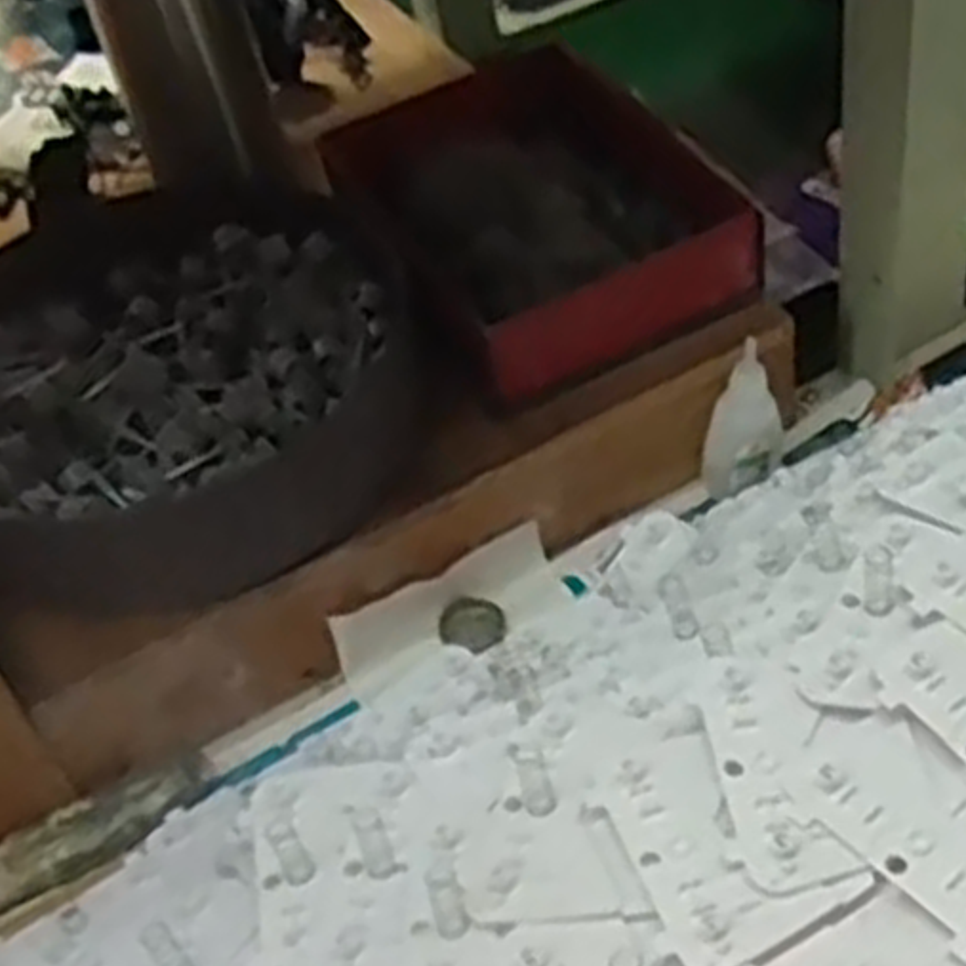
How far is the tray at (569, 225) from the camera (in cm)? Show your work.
Edge pixels: (429, 309), (718, 171)
Real span ≈ 14.2 cm
Apparent span = √((718 - 429)² + (309 - 171)²) = 320 px
Focal length ≈ 1460 px
Depth = focal length × real span / apparent span = 1460 × 14.2 / 320 = 64.8 cm
